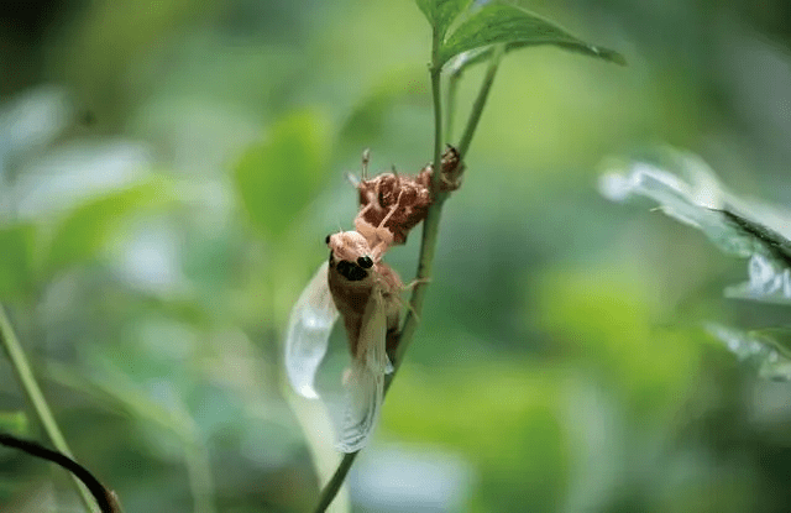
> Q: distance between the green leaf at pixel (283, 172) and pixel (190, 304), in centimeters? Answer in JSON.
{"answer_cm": 6.7}
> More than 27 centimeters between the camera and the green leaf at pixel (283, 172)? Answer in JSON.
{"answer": true}
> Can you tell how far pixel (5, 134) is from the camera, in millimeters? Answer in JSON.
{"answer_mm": 417}
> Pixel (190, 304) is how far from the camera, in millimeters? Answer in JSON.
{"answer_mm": 447}
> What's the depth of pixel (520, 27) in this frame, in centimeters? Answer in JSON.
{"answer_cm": 25.2}
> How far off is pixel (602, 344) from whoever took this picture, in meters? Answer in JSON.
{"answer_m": 0.485}
